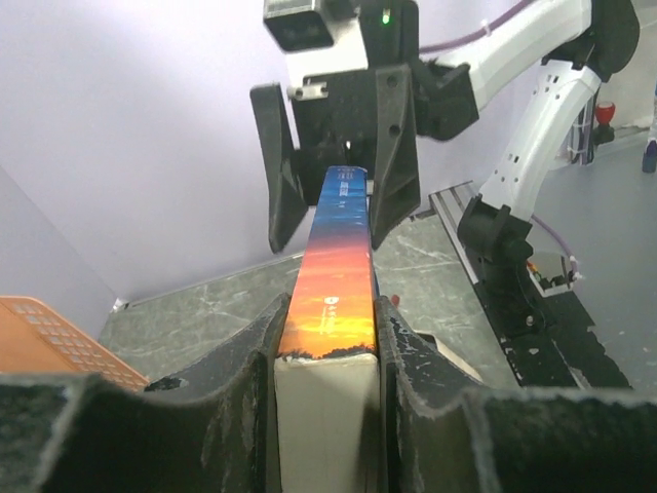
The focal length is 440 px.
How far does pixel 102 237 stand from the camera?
902 millimetres

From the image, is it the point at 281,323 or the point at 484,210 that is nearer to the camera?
the point at 281,323

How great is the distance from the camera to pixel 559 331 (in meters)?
0.57

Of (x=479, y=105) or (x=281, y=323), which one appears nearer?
(x=281, y=323)

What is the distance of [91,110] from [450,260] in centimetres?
64.8

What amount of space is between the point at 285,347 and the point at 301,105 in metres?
0.27

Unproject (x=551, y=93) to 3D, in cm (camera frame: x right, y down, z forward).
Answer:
(27.2, -18.6, 52.2)

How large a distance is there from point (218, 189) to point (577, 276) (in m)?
0.64

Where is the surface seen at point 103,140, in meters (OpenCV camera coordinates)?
(-0.387, -0.183, 0.785)

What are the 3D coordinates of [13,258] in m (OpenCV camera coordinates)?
(-0.526, 0.020, 0.767)

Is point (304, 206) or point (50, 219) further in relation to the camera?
point (50, 219)

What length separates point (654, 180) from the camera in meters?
0.73

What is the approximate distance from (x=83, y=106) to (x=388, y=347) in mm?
814

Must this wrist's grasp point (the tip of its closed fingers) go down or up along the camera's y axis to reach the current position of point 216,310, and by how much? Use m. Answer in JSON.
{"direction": "down", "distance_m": 0.102}

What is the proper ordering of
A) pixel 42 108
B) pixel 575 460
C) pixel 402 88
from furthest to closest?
pixel 42 108 > pixel 402 88 > pixel 575 460

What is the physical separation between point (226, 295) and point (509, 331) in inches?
20.60

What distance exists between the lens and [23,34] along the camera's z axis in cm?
68.0

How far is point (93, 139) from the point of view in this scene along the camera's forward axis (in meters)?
0.78

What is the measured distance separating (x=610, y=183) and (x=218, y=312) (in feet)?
2.46

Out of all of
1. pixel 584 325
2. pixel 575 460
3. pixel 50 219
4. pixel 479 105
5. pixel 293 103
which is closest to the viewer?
pixel 575 460

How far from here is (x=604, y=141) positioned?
84.5cm

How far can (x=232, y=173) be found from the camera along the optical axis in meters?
0.84

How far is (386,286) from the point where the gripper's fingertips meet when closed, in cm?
60.6

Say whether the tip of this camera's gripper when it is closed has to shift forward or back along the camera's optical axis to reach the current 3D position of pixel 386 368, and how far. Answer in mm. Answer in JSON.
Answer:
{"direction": "back", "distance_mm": 66}

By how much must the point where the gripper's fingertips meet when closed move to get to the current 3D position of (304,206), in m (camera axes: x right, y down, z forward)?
(-0.020, -0.048, 0.181)

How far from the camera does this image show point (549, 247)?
68.8cm

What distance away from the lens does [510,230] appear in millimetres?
562
